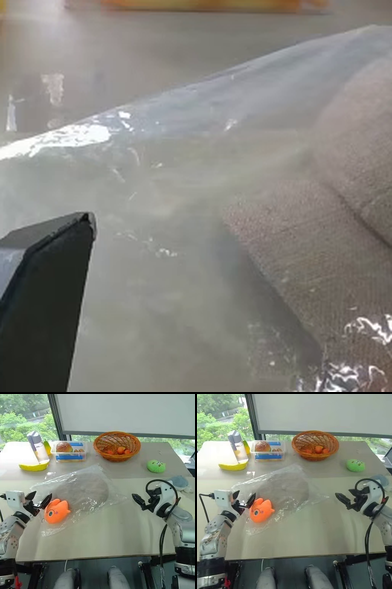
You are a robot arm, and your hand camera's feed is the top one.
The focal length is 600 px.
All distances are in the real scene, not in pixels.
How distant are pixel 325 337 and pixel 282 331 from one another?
0.011 metres

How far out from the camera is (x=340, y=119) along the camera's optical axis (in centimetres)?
19.6

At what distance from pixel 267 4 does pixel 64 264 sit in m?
0.341

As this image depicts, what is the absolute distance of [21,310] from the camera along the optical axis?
0.073 m

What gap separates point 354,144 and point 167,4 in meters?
0.240

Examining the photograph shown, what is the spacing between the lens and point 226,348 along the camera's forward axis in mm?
142

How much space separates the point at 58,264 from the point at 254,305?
75 mm

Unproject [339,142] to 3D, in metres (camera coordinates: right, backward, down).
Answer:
(0.045, -0.186, -0.017)

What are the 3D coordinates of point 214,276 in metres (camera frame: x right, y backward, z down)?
(0.005, -0.158, 0.021)

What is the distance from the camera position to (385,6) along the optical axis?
429mm

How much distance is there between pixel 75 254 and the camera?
9.6 centimetres

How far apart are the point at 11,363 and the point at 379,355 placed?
0.294 feet

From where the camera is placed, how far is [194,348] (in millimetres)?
143

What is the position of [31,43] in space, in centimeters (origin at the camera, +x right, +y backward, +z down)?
(-8.9, -33.5, -8.3)

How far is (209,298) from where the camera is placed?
0.503ft

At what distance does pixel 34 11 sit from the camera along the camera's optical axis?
37.9cm

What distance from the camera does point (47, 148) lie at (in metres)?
0.189

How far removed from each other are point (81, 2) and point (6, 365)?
0.349 meters
